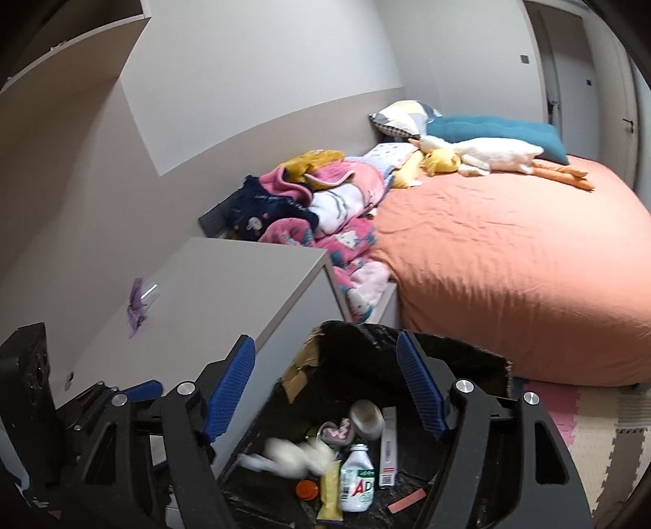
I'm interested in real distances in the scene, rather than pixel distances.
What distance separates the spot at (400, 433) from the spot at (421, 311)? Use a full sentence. Between the spot at (400, 433) and the spot at (421, 311), the distance is 44.0 cm.
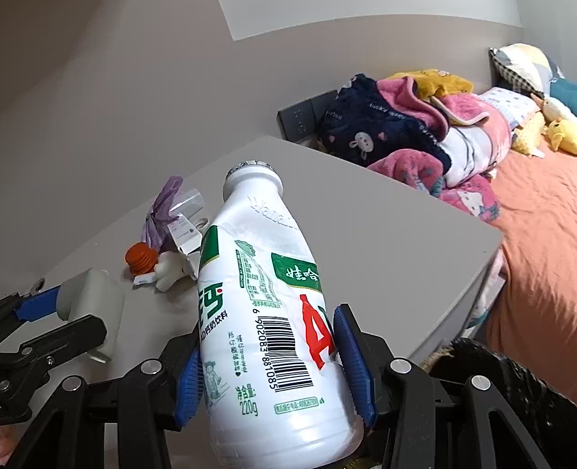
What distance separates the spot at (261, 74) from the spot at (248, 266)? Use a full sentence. Between the spot at (261, 74) and the spot at (248, 266), the distance is 53.3 cm.
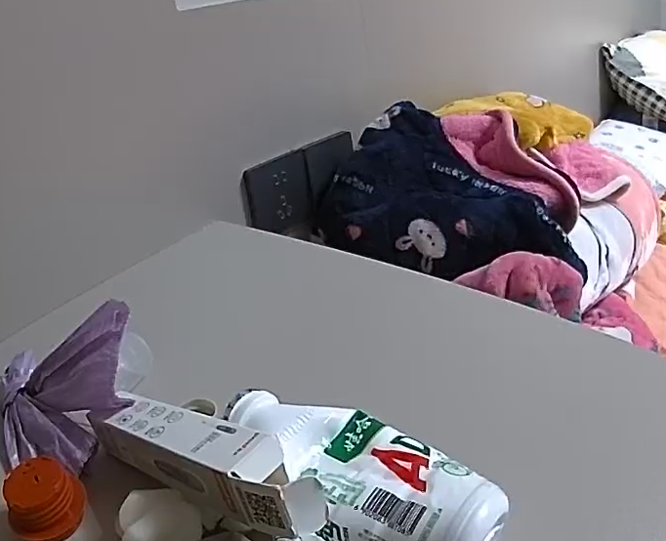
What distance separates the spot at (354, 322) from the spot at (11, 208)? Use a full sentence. Between the spot at (354, 322) and the spot at (11, 208), the distance is 28.1 cm.
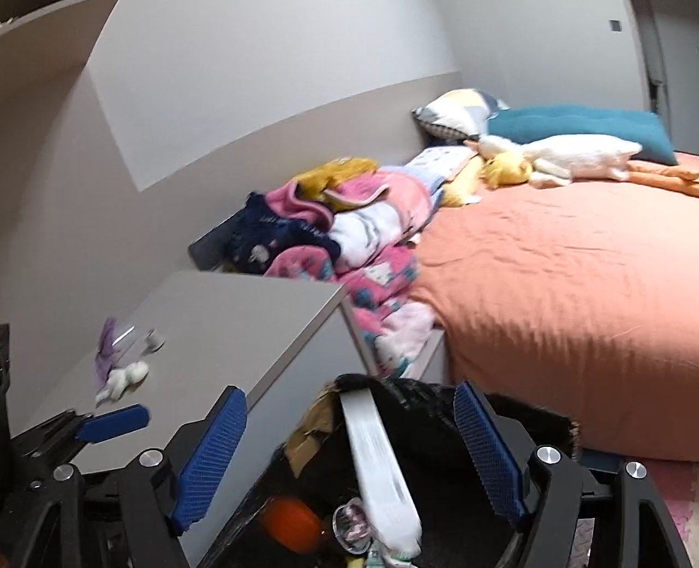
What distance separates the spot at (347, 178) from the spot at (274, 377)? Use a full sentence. Between the spot at (347, 178) and the spot at (274, 377), the distance is 69.4 cm.
